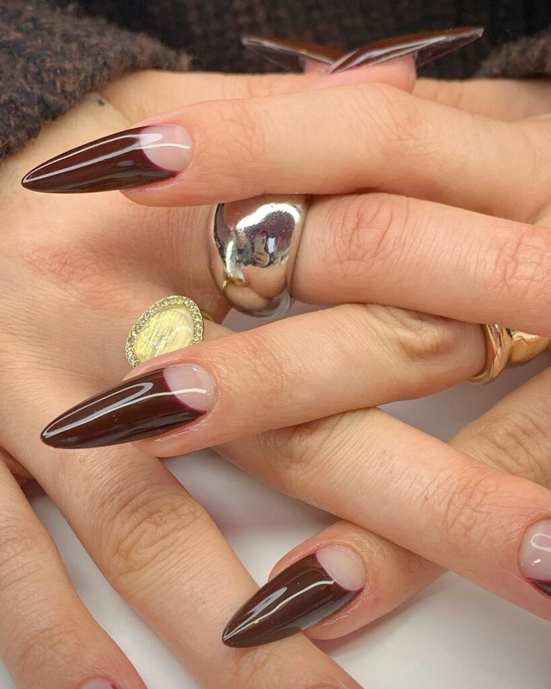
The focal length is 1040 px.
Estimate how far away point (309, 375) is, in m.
0.176
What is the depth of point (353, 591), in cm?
16.9
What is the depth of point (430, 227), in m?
0.183
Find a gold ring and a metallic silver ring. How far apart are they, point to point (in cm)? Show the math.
Gold ring: at (165, 328), depth ≈ 18.7 cm
Metallic silver ring: at (256, 251), depth ≈ 18.1 cm
Offset in the image plane ≈ 2.1 cm
Depth offset = 18.7 - 18.1 = 0.6 cm
Distance = √(offset in the image plane² + depth offset²) = √(2.1² + 0.6²) = 2.2 cm
